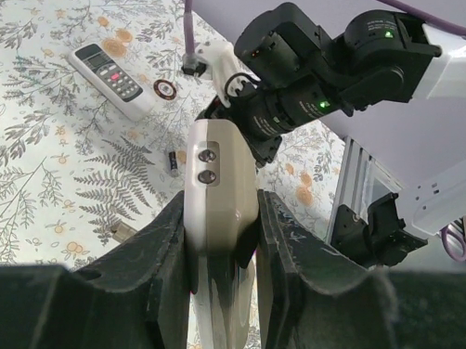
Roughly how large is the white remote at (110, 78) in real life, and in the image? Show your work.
Actual size ≈ 13.5 cm
Edge pixels: (77, 48), (148, 113)
Apparent size = √((148 − 77)² + (113 − 48)²) = 96 px
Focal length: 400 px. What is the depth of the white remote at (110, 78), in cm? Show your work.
Distance = focal length × actual size / apparent size = 400 × 13.5 / 96 = 56.2 cm
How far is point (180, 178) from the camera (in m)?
0.57
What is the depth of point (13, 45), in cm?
52.6
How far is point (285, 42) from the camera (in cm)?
36.0
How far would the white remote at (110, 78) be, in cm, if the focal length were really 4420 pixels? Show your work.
Distance = focal length × actual size / apparent size = 4420 × 13.5 / 96 = 621.6 cm
